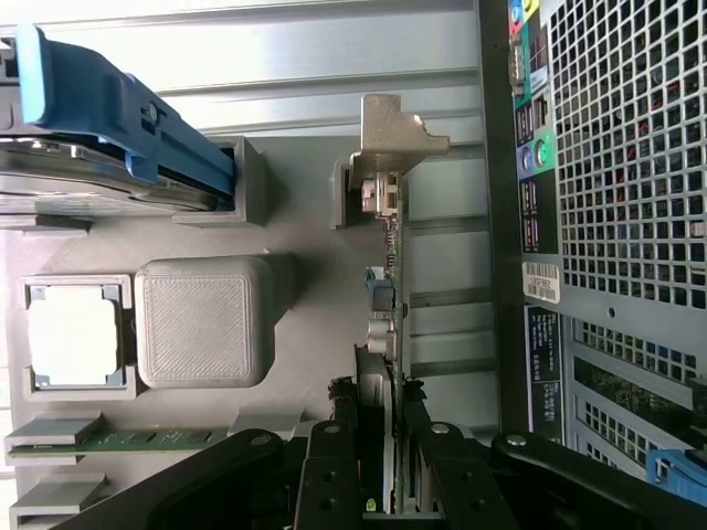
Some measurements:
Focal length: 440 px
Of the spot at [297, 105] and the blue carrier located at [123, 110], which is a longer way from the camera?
spot at [297, 105]
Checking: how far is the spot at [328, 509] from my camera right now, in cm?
7.3
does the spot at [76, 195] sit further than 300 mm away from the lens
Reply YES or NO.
NO
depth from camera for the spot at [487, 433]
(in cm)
24.5
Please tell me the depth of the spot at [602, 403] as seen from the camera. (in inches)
7.7
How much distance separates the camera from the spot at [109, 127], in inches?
3.4
